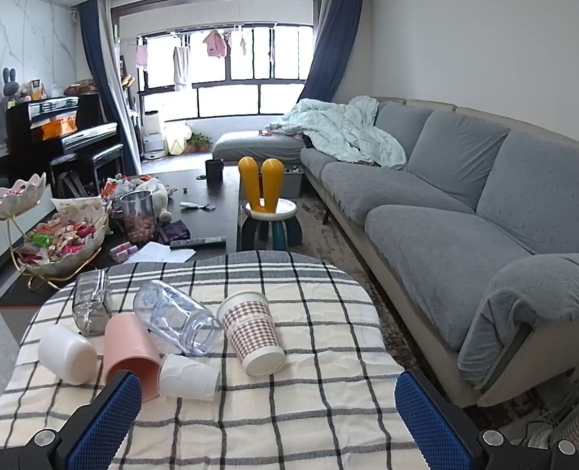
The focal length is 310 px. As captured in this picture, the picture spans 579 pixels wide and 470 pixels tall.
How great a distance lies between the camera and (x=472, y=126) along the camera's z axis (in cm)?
142.6

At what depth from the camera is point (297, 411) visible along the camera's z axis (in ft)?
0.997

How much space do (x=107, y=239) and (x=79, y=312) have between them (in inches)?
22.77

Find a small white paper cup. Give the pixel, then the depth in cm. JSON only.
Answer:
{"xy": [189, 376], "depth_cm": 29.6}

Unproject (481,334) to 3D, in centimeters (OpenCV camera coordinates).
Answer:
(39.6, 18.4, 51.9)

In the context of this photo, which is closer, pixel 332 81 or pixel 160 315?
pixel 160 315

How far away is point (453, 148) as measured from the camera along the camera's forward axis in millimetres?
1530

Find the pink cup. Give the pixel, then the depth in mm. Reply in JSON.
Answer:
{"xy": [129, 353], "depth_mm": 278}

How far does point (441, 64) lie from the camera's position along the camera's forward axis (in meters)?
1.904

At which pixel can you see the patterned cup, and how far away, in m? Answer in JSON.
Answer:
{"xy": [252, 331], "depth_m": 0.346}

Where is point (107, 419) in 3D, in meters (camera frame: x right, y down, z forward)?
(-0.054, 0.052, 0.067)

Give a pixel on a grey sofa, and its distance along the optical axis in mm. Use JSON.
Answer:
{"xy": [489, 221], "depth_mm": 1180}

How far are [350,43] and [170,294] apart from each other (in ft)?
11.561

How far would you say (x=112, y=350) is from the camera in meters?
0.290

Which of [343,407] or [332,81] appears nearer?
[343,407]

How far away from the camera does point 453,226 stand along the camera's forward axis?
1034mm

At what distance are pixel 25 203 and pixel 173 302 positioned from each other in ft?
1.824

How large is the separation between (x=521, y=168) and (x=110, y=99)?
144.42 inches

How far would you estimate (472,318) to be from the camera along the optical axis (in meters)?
0.612

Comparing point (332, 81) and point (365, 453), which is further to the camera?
point (332, 81)

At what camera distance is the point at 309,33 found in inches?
158.75
